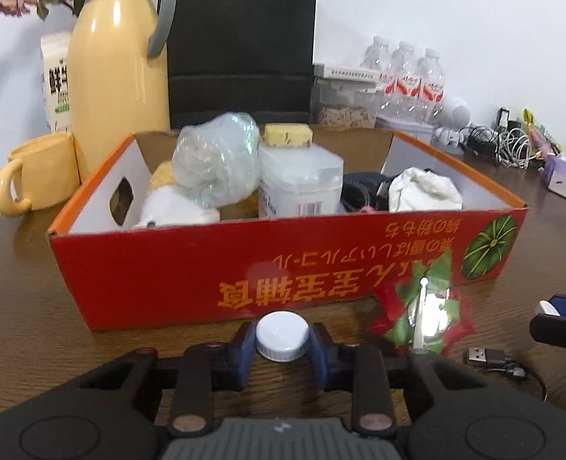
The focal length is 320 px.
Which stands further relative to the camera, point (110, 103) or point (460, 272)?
point (110, 103)

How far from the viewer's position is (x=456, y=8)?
536 mm

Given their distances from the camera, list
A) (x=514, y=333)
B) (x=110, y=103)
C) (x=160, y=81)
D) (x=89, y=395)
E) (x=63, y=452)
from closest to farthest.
(x=63, y=452) < (x=89, y=395) < (x=514, y=333) < (x=110, y=103) < (x=160, y=81)

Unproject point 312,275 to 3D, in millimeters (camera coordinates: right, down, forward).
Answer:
(17, 26, 179)

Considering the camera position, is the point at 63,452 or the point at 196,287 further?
the point at 196,287

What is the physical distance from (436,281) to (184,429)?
15.4cm

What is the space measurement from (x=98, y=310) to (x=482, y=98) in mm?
898

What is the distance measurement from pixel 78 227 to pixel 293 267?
0.423 feet

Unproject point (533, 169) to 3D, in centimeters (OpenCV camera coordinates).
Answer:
(67.2, -17.6, 65.2)

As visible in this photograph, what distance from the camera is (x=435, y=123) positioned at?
2.071ft

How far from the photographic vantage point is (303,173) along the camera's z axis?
0.19m

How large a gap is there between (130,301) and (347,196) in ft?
0.79

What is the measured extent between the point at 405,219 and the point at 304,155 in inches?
3.15

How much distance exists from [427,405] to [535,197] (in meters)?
0.60

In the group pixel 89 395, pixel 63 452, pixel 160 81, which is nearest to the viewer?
pixel 63 452

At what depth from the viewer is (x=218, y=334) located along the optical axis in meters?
0.18

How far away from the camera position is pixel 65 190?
0.34 meters

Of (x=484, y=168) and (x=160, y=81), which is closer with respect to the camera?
(x=160, y=81)

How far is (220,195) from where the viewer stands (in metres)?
0.21

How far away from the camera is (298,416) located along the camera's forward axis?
0.14 metres

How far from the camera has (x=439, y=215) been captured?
0.18 metres

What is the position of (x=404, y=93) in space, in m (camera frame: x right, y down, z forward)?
(0.248, -0.286, 0.582)

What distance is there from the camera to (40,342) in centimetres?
15.5
